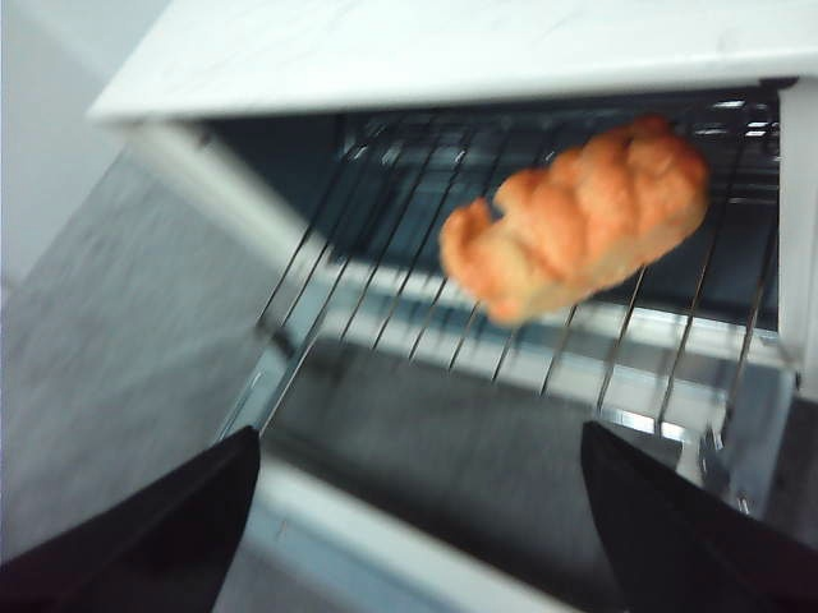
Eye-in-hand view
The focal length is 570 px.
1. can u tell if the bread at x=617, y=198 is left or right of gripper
right
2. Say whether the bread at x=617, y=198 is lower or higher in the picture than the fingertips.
higher
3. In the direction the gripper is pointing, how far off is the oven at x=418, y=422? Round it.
about 19 cm
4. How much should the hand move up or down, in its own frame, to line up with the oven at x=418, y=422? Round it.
down: 12 cm
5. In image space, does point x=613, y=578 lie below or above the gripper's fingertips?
below
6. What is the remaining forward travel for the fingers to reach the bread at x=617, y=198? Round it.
about 10 cm
